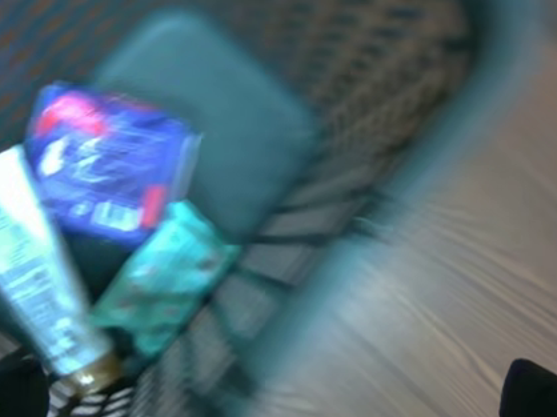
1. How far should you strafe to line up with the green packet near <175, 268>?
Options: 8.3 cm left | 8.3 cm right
8.3 cm left
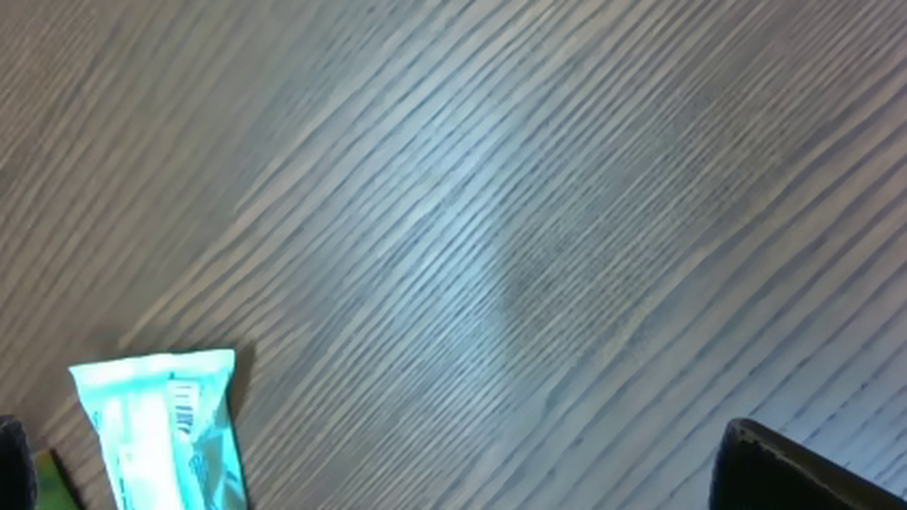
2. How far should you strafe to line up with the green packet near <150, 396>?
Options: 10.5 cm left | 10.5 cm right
10.5 cm left
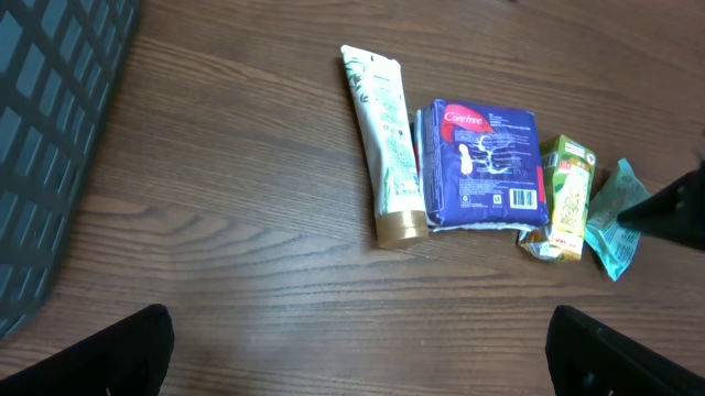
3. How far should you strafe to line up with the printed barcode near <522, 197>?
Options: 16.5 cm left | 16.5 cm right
16.5 cm right
